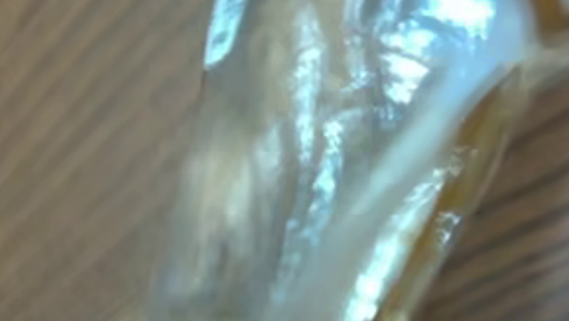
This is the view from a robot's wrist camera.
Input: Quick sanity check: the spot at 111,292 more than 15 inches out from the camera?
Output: no
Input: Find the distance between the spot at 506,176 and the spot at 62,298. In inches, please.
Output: 5.7 inches
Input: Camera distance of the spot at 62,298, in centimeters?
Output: Around 21.5 centimeters.
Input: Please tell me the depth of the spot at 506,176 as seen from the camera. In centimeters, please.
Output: Depth: 17.6 centimeters.
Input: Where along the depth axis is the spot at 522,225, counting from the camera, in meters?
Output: That's 0.175 meters.
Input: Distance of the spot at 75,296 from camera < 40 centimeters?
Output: yes
